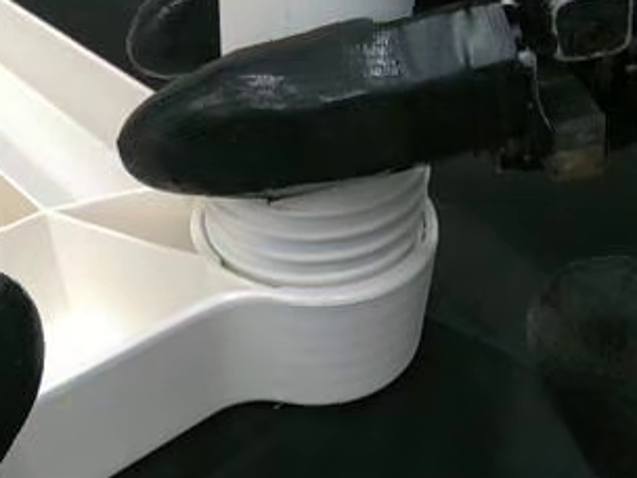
[request] camera to pixel (399, 42) distance pls
(in cm) Say it as you would aloud.
[reply] thirteen centimetres
[request] depth of pixel (583, 395)
(in cm) Say it as you would aloud.
[reply] nine centimetres
[request] Range to pixel (566, 126)? (in cm) Say it as you would aloud.
[reply] thirteen centimetres
[request] distance camera pixel (533, 162)
(in cm) Say it as you would aloud.
[reply] fourteen centimetres
[request] Please tell me the depth of pixel (608, 30) as seen from the camera. (in cm) Say it as you would aloud.
[reply] thirteen centimetres
